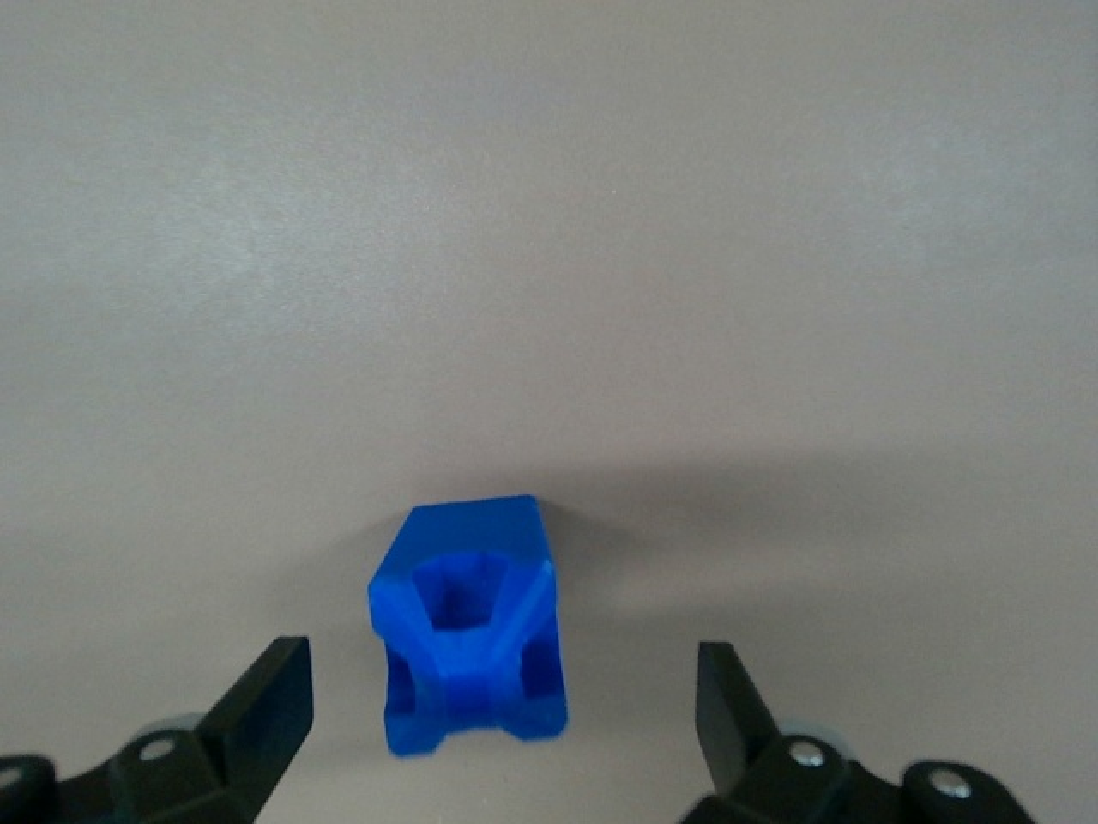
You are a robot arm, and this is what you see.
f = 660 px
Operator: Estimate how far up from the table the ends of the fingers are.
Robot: About 8.4 centimeters
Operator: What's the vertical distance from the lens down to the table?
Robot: About 23.4 centimeters
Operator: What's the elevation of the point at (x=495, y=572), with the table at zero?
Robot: About 7.1 centimeters
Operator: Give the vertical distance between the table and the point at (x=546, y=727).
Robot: About 8.1 centimeters
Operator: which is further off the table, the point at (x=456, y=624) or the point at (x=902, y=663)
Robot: The point at (x=456, y=624)
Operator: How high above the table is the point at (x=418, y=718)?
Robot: About 8.3 centimeters
